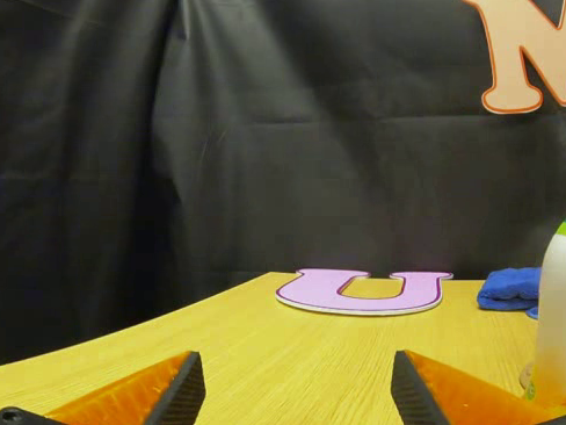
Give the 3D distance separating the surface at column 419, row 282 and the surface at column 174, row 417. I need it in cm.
Approximately 65.3 centimeters
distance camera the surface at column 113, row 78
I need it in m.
Approximately 0.767 meters
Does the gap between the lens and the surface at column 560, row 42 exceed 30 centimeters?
Yes
